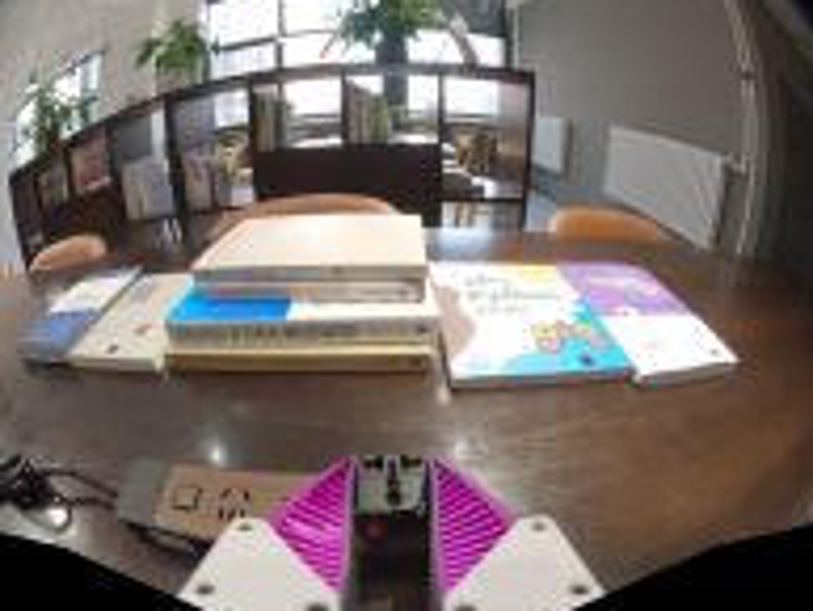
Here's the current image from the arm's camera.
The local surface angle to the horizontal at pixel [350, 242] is 2°.
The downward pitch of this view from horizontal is 29°.
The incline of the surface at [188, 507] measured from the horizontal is 0°.
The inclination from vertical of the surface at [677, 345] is 89°.
